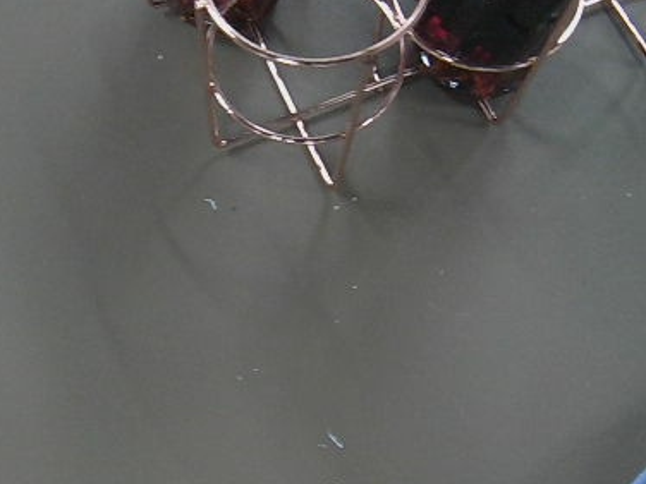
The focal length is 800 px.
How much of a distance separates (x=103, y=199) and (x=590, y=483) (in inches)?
10.16

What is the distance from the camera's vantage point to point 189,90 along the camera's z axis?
1.340 ft

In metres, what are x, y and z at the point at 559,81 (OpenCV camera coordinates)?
(0.118, -0.080, 0.426)

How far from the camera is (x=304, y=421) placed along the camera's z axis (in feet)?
1.16

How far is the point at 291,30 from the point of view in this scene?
1.395ft

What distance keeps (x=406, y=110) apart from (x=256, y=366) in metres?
0.15

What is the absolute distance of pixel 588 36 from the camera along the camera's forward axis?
1.432 ft

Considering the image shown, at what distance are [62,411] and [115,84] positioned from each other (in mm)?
168

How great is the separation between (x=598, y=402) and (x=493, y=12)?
177mm

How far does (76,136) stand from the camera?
39.4 cm

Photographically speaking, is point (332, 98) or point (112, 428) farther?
point (332, 98)

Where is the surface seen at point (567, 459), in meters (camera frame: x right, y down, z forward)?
(0.108, 0.096, 0.360)

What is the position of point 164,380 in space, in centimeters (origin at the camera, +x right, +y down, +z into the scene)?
(-7.2, 6.3, 35.6)

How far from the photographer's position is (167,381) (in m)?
0.35

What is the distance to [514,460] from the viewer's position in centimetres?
35.8

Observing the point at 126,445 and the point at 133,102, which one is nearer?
the point at 126,445

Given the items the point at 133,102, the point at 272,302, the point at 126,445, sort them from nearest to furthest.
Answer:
the point at 126,445
the point at 272,302
the point at 133,102

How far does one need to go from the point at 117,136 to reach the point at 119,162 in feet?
0.05

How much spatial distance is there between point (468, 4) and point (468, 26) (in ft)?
0.04

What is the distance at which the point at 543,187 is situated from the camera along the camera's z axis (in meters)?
0.40

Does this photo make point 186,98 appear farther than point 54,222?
Yes

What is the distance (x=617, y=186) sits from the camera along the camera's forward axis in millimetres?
408

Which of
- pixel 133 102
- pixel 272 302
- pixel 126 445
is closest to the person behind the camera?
pixel 126 445
